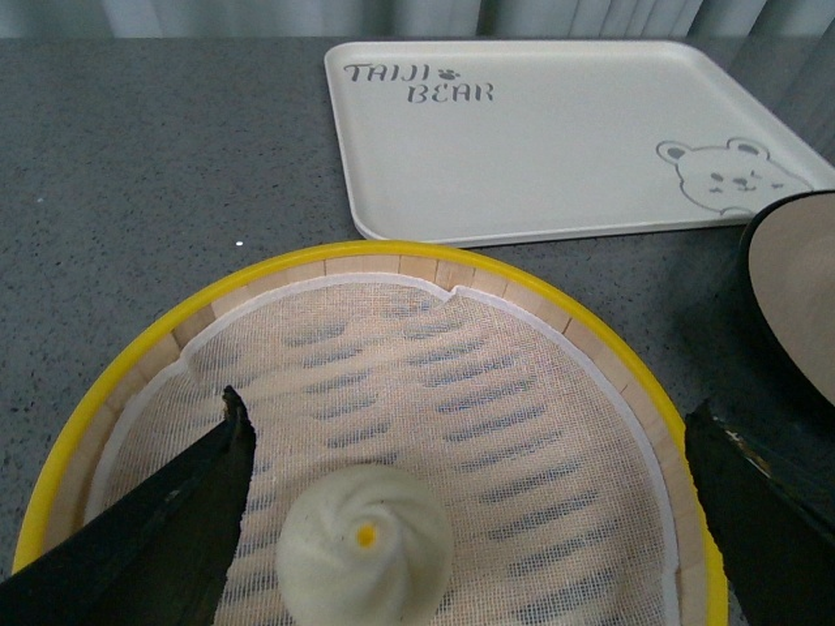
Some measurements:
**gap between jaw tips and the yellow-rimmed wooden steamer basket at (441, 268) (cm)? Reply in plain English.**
Estimated at 14.8 cm.

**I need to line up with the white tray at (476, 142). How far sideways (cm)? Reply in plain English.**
Just about 3.9 cm right.

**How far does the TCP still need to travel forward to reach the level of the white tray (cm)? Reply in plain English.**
35.2 cm forward.

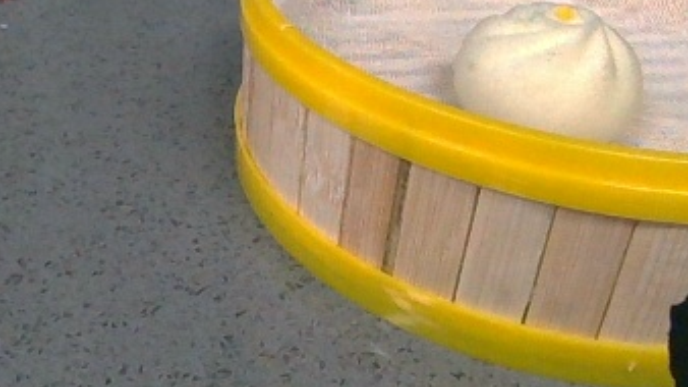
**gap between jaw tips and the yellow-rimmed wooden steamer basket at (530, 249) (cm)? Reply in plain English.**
Estimated at 10.8 cm.

